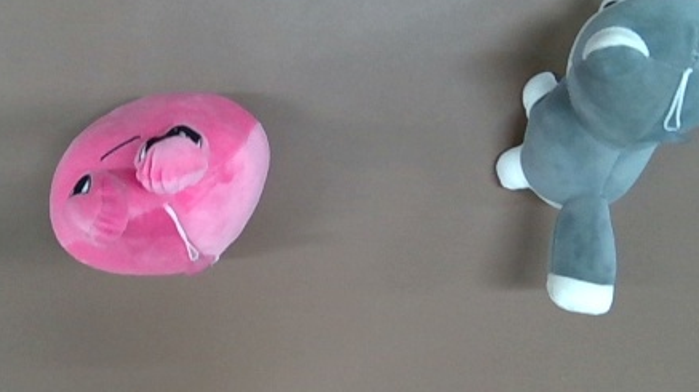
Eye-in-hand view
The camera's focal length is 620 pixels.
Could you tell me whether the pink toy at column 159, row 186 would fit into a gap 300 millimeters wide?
yes
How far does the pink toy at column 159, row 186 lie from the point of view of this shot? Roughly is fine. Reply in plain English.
I'd say 408 millimeters.
